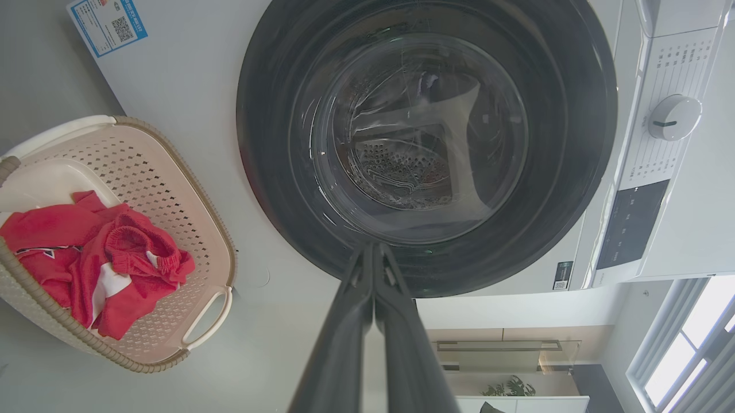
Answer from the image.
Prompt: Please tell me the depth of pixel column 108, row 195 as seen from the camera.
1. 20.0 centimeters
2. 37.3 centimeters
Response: 2.

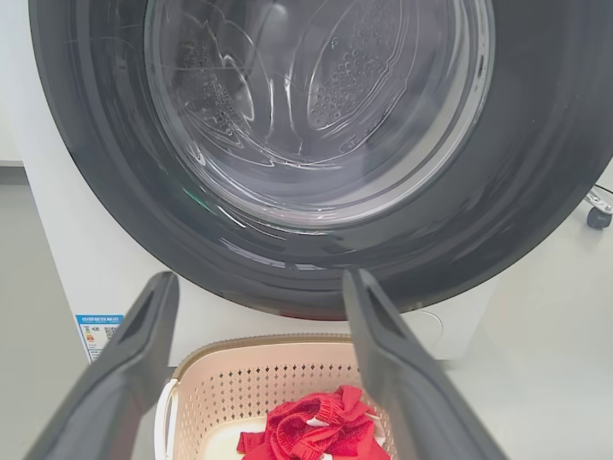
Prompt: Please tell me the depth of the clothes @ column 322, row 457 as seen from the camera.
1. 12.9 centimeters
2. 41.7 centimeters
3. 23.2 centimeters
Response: 2.

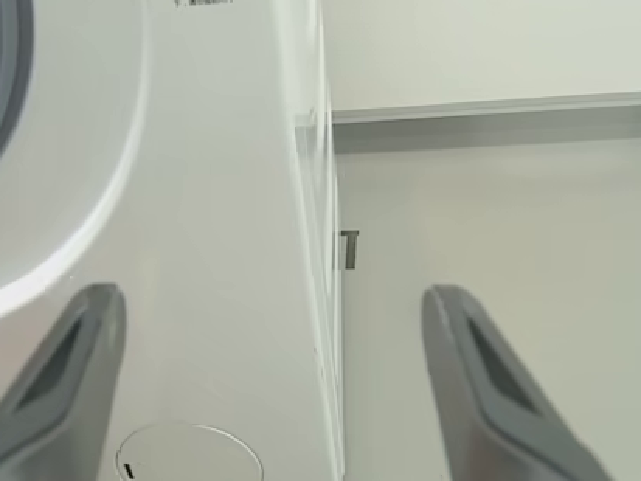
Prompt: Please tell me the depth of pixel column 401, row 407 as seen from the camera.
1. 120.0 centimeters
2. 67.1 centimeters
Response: 2.

